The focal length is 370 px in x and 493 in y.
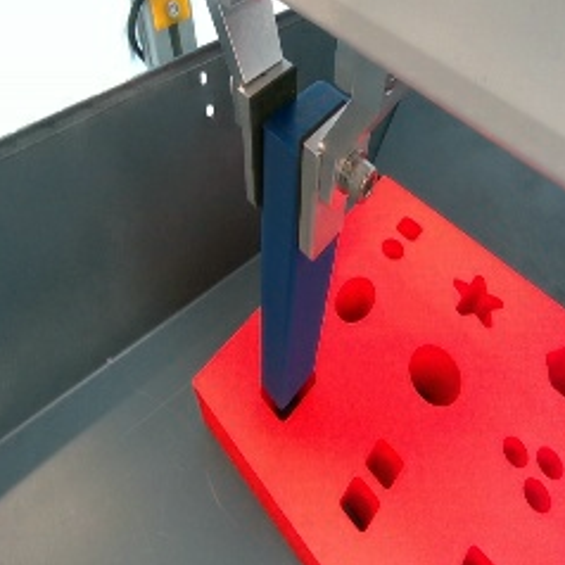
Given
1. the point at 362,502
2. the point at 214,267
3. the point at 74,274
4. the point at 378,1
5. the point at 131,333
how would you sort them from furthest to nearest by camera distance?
the point at 214,267
the point at 131,333
the point at 74,274
the point at 362,502
the point at 378,1

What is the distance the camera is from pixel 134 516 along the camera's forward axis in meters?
0.257

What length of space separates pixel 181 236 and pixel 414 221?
20.2cm

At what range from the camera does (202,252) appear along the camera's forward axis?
332mm

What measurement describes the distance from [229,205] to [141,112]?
0.316 feet

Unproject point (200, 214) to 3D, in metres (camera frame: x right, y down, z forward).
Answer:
(-0.070, -0.044, 0.317)

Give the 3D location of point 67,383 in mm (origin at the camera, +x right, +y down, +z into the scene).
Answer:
(-175, 62, 296)

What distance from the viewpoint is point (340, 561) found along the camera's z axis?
20.4 cm

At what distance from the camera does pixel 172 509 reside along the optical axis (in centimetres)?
26.0

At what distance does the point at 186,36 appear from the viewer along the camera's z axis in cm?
31.3

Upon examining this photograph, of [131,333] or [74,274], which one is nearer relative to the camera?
[74,274]

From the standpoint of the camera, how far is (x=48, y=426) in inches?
11.24

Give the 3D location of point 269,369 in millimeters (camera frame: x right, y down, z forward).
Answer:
(-8, 39, 221)

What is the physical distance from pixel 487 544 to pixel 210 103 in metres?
0.287

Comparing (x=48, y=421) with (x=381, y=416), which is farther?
(x=48, y=421)

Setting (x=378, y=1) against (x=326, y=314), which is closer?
(x=378, y=1)

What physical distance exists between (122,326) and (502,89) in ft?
0.997

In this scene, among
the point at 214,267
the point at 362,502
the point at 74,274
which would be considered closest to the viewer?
the point at 362,502

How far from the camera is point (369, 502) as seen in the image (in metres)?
0.228

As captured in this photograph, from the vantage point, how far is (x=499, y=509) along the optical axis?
0.713 feet

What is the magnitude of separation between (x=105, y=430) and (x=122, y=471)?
1.16 inches

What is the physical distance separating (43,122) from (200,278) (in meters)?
0.152

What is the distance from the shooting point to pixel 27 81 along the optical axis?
0.278 metres
